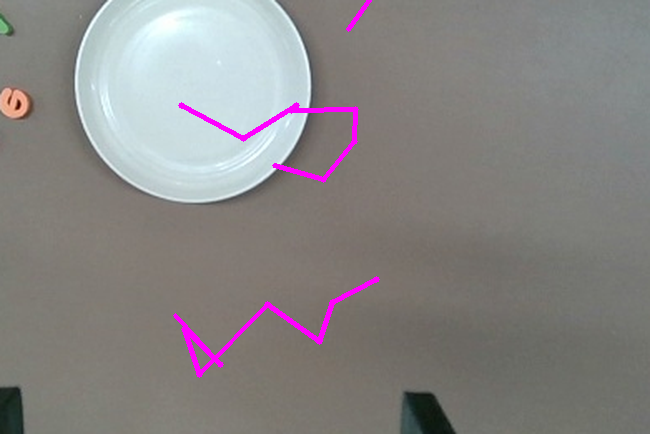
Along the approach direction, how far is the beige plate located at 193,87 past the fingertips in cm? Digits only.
41.0

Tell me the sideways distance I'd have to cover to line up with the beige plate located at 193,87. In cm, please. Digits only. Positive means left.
+4.3

